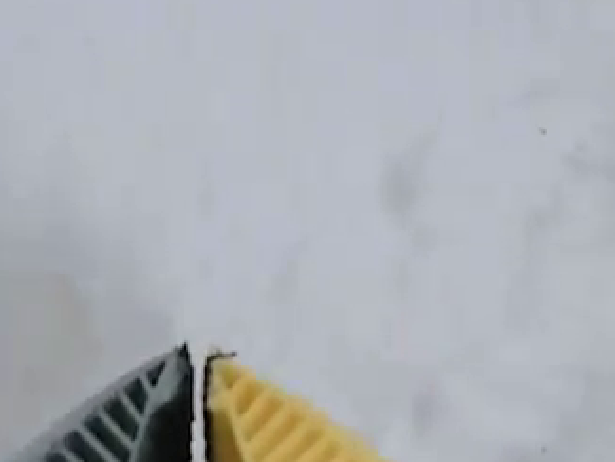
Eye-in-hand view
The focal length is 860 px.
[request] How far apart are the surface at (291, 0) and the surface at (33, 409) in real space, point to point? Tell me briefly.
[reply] Estimated: 10.8 centimeters.
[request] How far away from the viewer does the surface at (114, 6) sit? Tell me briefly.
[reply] Estimated at 19.9 centimeters.
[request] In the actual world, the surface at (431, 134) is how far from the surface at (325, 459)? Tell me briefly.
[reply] About 10.2 centimeters, straight-line.
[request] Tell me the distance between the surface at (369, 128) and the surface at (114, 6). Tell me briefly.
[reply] 6.6 centimeters or so.
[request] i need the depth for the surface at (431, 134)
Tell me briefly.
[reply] I'd estimate 19.4 centimeters.
